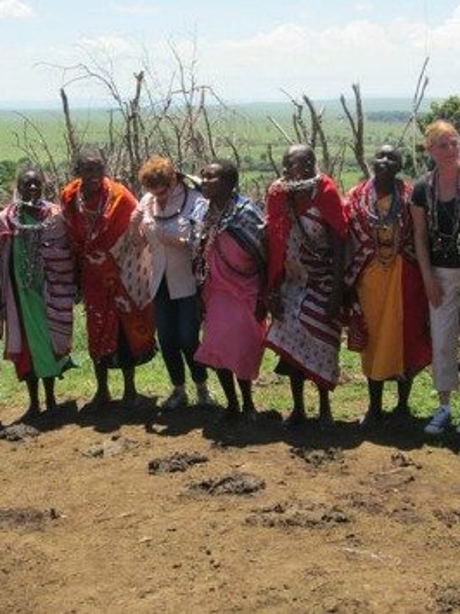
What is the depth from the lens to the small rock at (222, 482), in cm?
540.2
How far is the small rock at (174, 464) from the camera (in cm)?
578.9
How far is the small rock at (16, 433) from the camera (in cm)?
656.4
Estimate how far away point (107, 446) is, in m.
6.17
